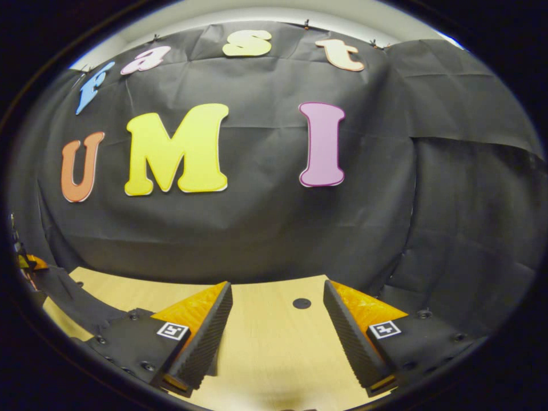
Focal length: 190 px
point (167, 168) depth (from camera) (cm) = 49.8
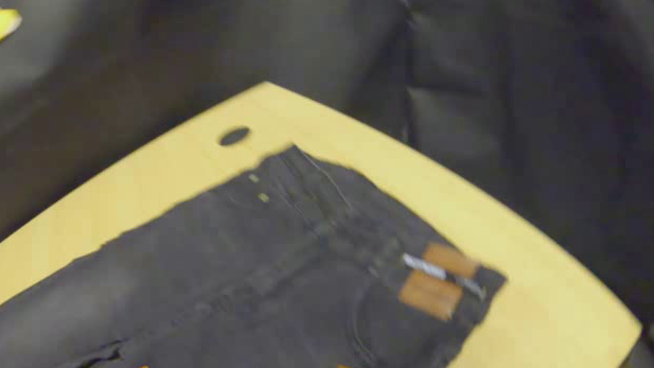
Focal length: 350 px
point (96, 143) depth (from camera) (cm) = 50.6
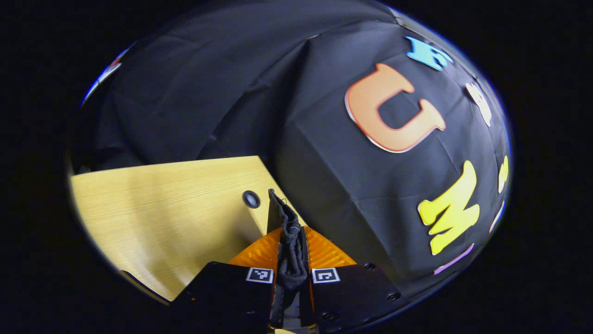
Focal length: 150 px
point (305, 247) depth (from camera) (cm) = 9.7
